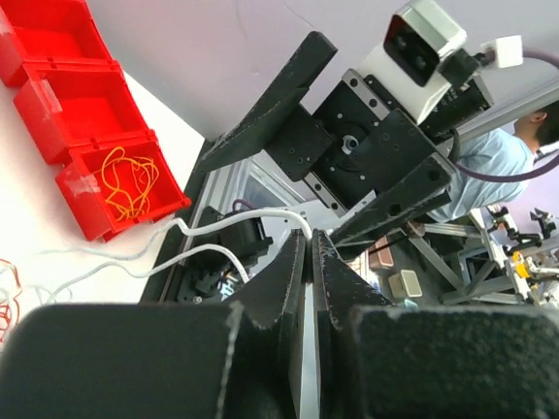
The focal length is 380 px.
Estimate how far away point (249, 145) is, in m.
0.273
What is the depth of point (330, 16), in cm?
66.2
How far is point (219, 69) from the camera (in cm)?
74.8
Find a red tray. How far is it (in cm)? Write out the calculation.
Position in the image: (72, 106)
Opposite edges: (24, 121), (127, 87)
Size in the image = √((127 − 24)² + (121 − 87)²) = 108 px
Actual size ≈ 16.2 cm
Depth = focal length × actual size / size in the image = 380 × 16.2 / 108 = 57.0 cm
